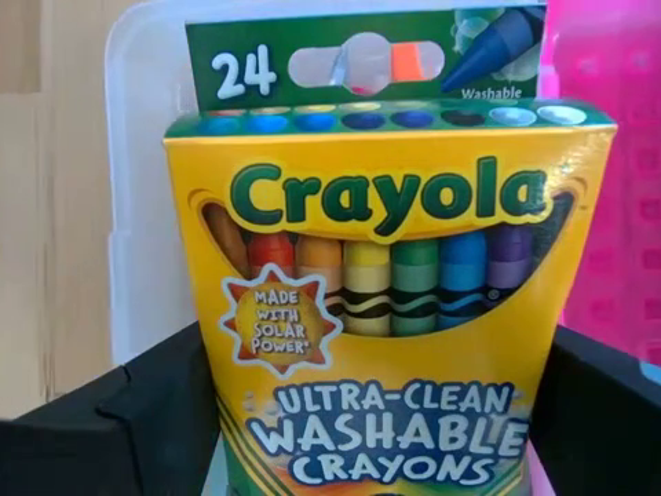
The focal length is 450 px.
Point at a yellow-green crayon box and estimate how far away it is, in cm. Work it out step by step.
Position in the image: (384, 218)
Endpoints: (195, 298), (564, 296)
Size in pixels = √((564 − 195)² + (298 − 296)²) = 369 px
Real size ≈ 6.2 cm
Distance = focal length × real size ÷ size in pixels = 450 × 6.2 ÷ 369 = 7.6 cm
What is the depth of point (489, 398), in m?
0.08
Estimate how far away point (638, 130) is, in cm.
15.2
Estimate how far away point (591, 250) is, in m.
0.15
